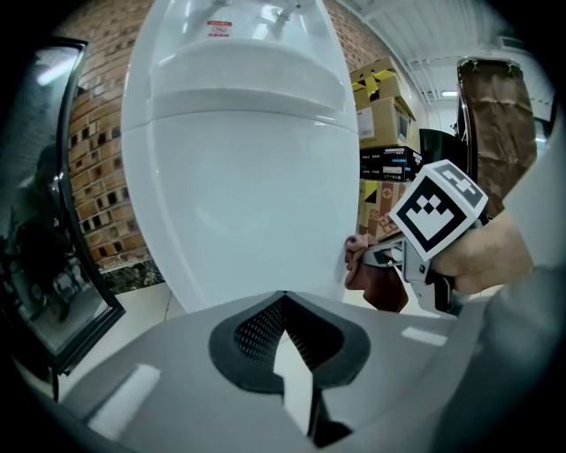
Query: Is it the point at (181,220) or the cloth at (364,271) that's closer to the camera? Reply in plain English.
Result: The point at (181,220) sits closer.
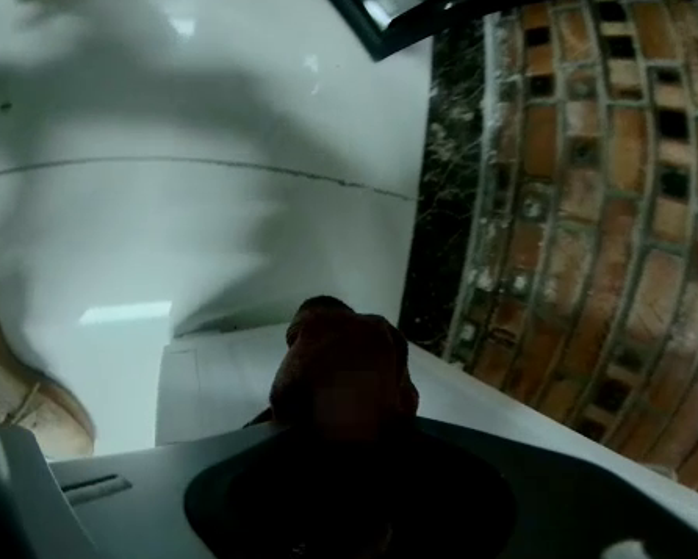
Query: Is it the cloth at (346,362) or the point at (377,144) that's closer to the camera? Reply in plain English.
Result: The cloth at (346,362) sits closer.
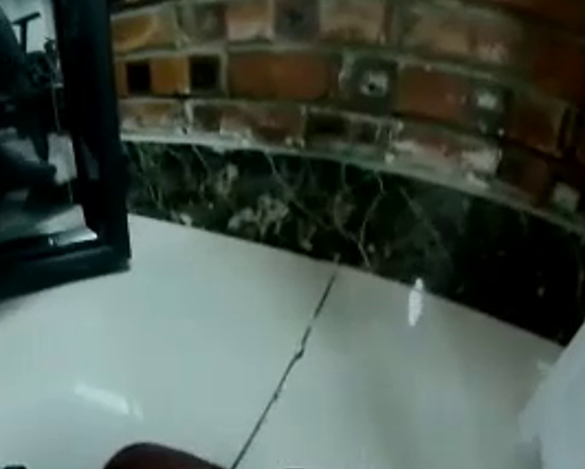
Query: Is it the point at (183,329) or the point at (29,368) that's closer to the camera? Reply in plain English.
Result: The point at (29,368) sits closer.
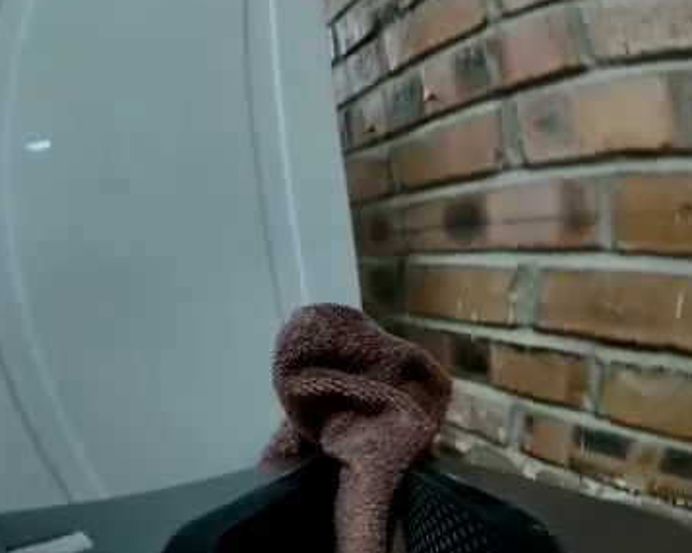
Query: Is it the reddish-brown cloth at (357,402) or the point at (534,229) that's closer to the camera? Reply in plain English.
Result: The reddish-brown cloth at (357,402) sits closer.
